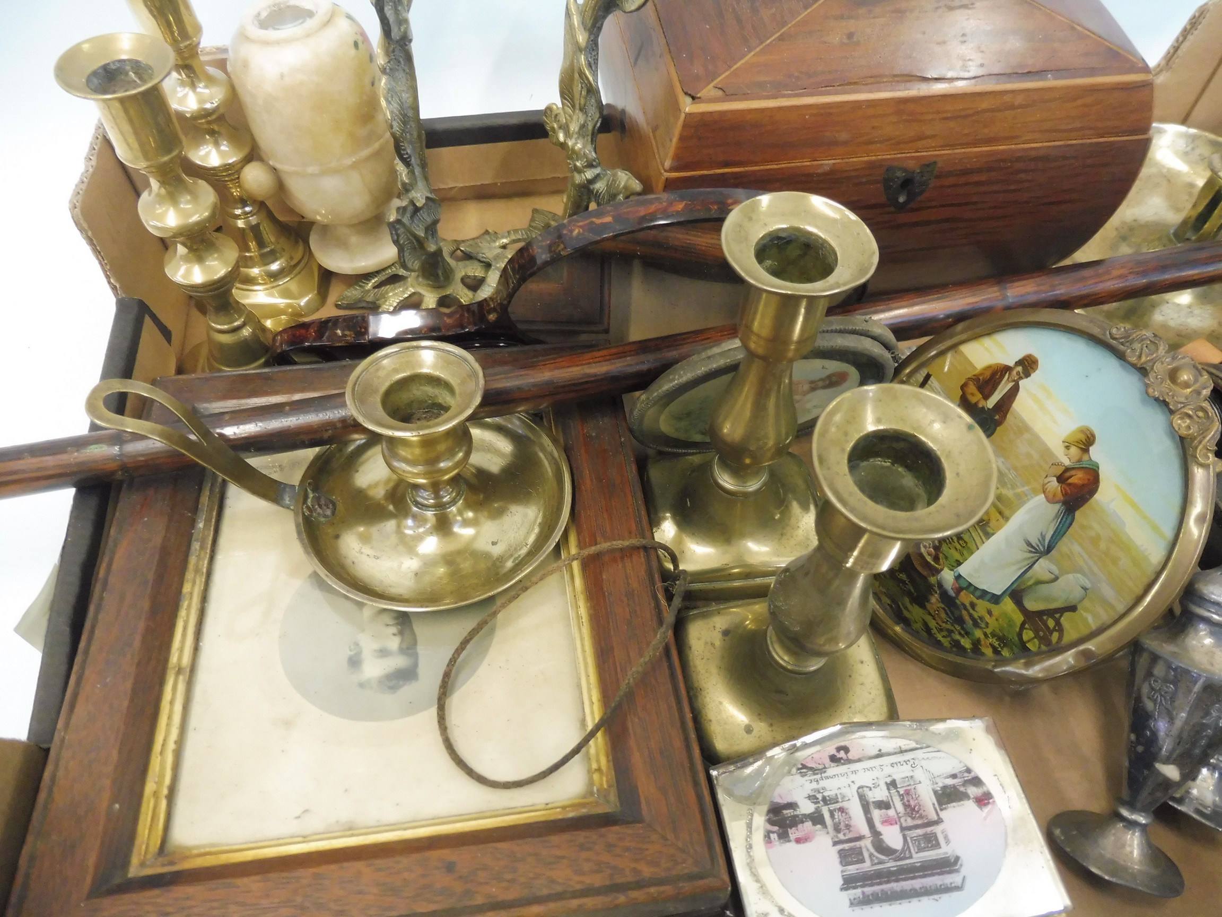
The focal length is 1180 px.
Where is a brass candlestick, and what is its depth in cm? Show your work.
Location: (401, 481)
Edges: (86, 411), (566, 517)
Span in pixels = √((566 - 86)² + (517 - 411)²) = 492 px
Actual span ≈ 20.3 cm
Depth = focal length · actual span / span in pixels = 1180 · 20.3 / 492 = 48.7 cm
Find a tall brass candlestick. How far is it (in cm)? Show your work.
Location: (170, 190)
Edges: (99, 35), (251, 366)
Span in pixels = √((251 - 99)² + (366 - 35)²) = 364 px
Actual span ≈ 15.6 cm
Depth = focal length · actual span / span in pixels = 1180 · 15.6 / 364 = 50.6 cm
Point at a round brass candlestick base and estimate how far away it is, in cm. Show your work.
Location: (446, 537)
Edges: (307, 547), (568, 493)
Span in pixels = √((568 - 307)² + (547 - 493)²) = 267 px
Actual span ≈ 11.2 cm
Depth = focal length · actual span / span in pixels = 1180 · 11.2 / 267 = 49.5 cm
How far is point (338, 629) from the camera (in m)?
0.475
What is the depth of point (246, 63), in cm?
54.1
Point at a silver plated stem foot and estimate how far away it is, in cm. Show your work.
Location: (1117, 851)
Edges: (1052, 818), (1183, 885)
Span in pixels = √((1183 - 1052)² + (885 - 818)²) = 147 px
Actual span ≈ 6.0 cm
Depth = focal length · actual span / span in pixels = 1180 · 6.0 / 147 = 48.2 cm
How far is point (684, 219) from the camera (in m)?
0.472
